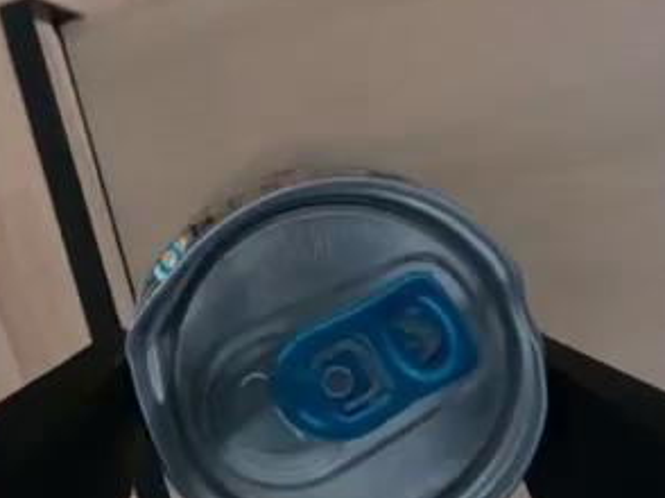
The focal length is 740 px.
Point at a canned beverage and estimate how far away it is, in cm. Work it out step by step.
Pixel: (333, 347)
Edge pixels: (151, 432), (527, 315)
Size in pixels = sqrt((527 - 151)**2 + (432 - 315)**2) = 394 px
Actual size ~ 4.7 cm
Depth = focal length * actual size / size in pixels = 740 * 4.7 / 394 = 8.8 cm
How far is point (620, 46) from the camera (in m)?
0.204
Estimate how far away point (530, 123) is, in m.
0.212
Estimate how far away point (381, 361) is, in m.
0.087
